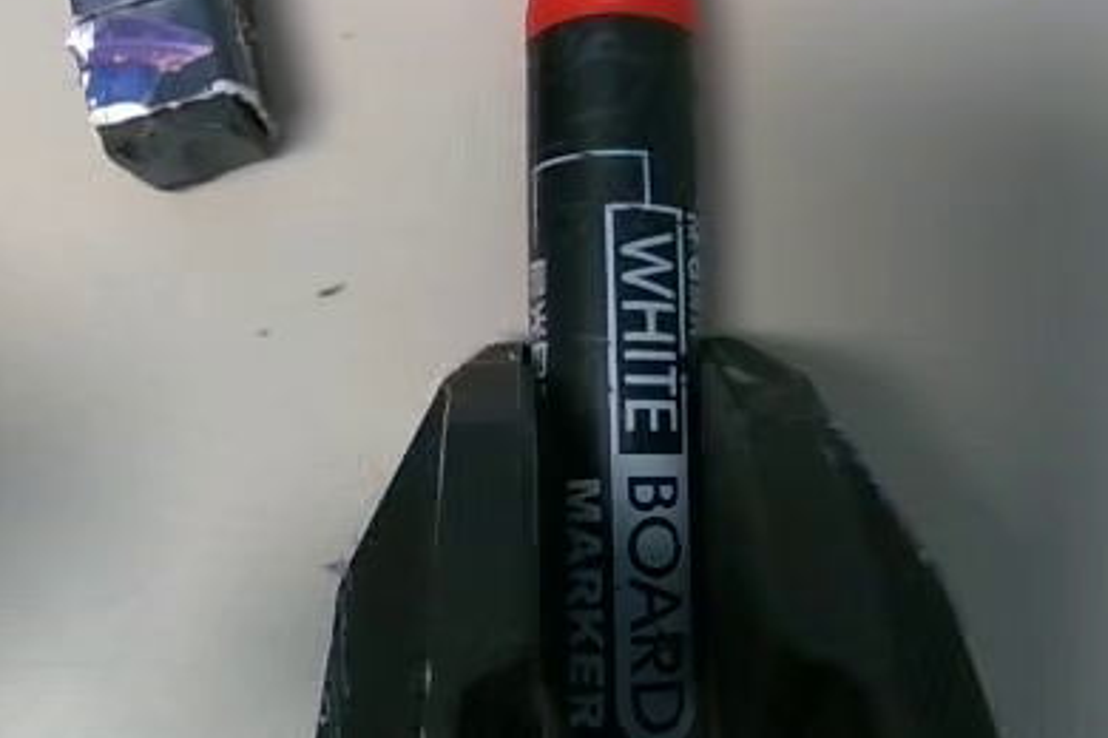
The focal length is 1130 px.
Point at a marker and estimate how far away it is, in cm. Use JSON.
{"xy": [612, 225], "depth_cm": 10.6}
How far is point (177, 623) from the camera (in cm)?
12.0
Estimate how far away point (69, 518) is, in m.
0.122
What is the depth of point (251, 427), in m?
0.122
